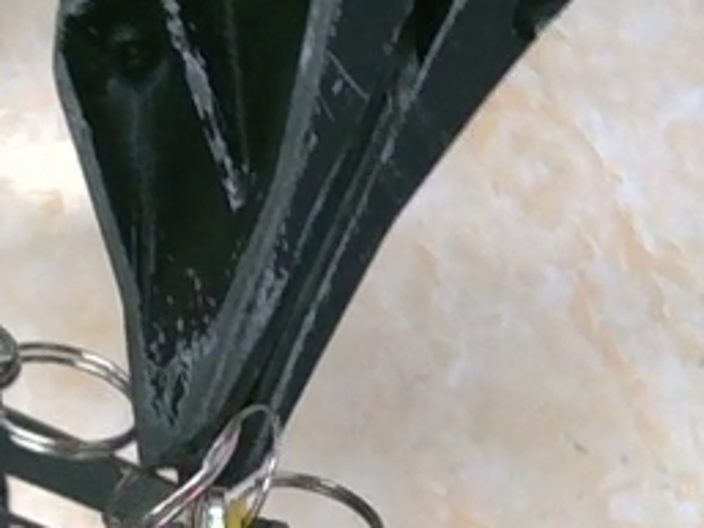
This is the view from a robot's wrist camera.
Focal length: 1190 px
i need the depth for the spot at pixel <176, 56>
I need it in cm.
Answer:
Its depth is about 18.6cm.
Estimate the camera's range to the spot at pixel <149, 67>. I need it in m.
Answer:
Roughly 0.189m from the viewpoint.
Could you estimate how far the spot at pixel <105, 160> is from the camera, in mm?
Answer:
Maybe 179mm.
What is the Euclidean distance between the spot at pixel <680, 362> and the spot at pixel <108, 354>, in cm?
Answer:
About 24.0cm.
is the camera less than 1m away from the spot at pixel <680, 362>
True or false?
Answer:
True
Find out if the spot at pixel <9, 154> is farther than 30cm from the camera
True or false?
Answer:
True
